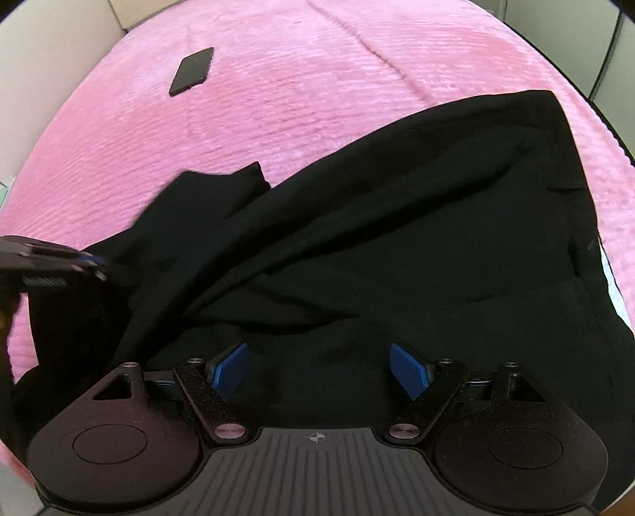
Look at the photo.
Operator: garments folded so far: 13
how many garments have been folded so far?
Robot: 13 garments have been folded so far.
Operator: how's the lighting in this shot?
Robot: Bright and fairly even
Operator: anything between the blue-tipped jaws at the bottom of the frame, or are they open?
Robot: The jaws are open and not gripping anything between them.
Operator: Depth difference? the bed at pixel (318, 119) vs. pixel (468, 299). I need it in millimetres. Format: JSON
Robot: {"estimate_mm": 110}
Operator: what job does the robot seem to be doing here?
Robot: It seems to be handling a black garment, probably to fold it or lay it out.
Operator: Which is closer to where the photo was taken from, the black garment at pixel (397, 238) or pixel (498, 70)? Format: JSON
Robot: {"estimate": "black garment at pixel (397, 238)"}
